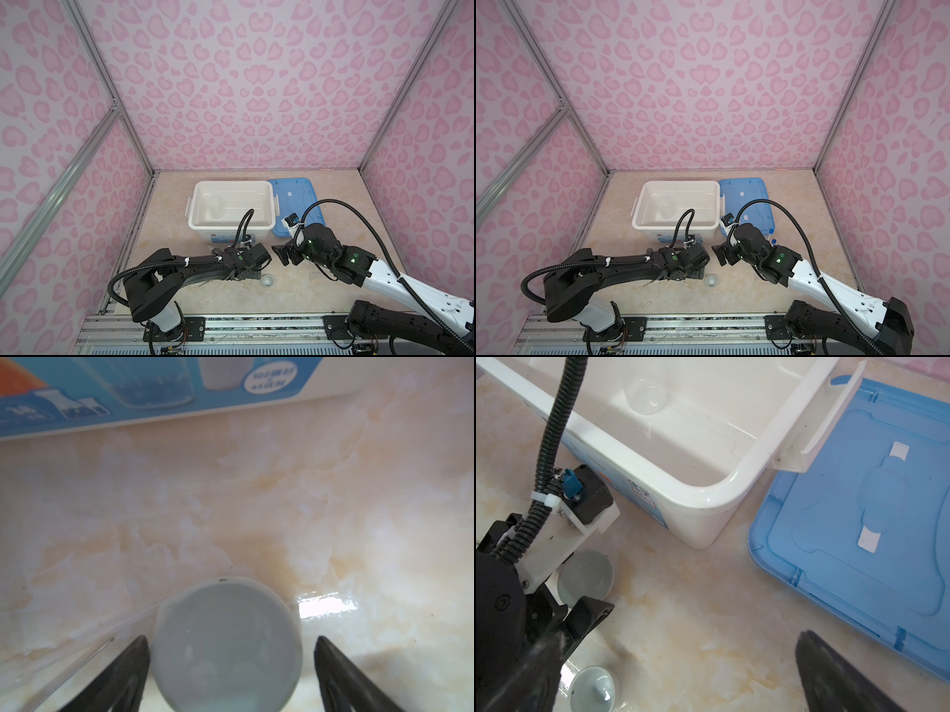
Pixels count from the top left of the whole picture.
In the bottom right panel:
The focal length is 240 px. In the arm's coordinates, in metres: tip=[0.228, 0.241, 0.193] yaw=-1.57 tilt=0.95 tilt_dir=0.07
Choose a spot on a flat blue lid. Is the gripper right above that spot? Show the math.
Flat blue lid: at (895, 516)
Where the gripper would land: (693, 643)
Gap right in the image: about 0.247 m
Gap up in the image: about 0.124 m
Image right, in the arm's axes = (cos(yaw), sin(yaw)) = (cos(-1.57), sin(-1.57)) = (0.001, -1.000)
Image up, in the arm's axes = (-sin(yaw), cos(yaw)) = (1.000, 0.001)
Move = gap right * image right + gap up * image up = 0.247 * (0.001, -1.000) + 0.124 * (1.000, 0.001) = (0.124, -0.247) m
New position = tip + move = (0.228, 0.241) + (0.124, -0.247) = (0.352, -0.006) m
Length of the move = sqrt(0.124^2 + (-0.247)^2) = 0.276 m
Lined up (within 0.02 m)? 0.276 >= 0.02, so no
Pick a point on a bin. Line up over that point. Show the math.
Bin: at (753, 470)
Where the gripper would land: (693, 643)
Gap right in the image: about 0.044 m
Gap up in the image: about 0.083 m
Image right, in the arm's axes = (cos(yaw), sin(yaw)) = (cos(-1.57), sin(-1.57)) = (0.001, -1.000)
Image up, in the arm's axes = (-sin(yaw), cos(yaw)) = (1.000, 0.001)
Move = gap right * image right + gap up * image up = 0.044 * (0.001, -1.000) + 0.083 * (1.000, 0.001) = (0.083, -0.044) m
New position = tip + move = (0.228, 0.241) + (0.083, -0.044) = (0.311, 0.197) m
Length of the move = sqrt(0.083^2 + (-0.044)^2) = 0.094 m
Already lined up (within 0.02 m)? 0.094 >= 0.02, so no
